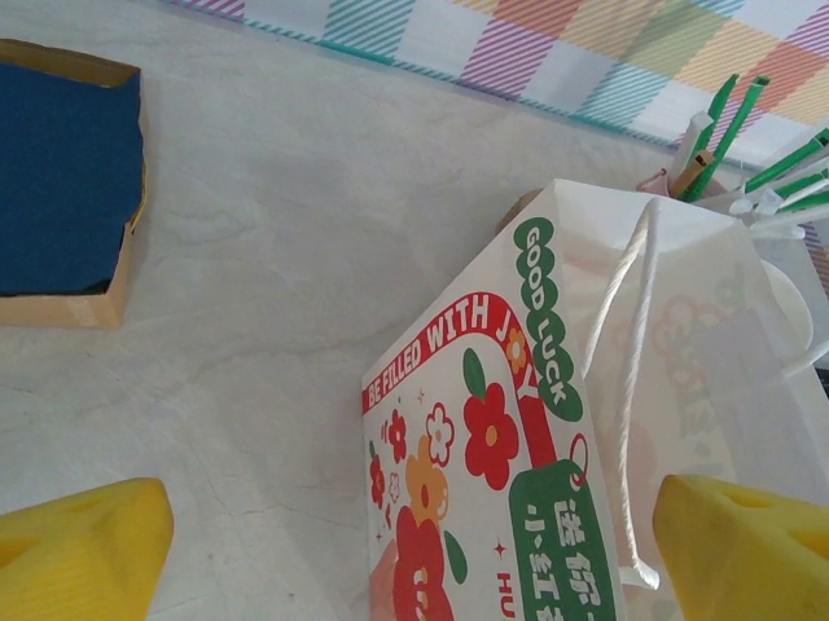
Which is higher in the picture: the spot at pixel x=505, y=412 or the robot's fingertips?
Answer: The spot at pixel x=505, y=412.
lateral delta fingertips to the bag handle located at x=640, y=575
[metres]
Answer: 0.064 metres to the right.
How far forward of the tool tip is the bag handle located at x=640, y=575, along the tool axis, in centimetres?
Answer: Approximately 2.5 centimetres.
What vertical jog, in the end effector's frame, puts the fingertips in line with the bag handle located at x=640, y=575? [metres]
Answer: 0.055 metres down.
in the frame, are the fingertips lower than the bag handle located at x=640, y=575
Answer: No.
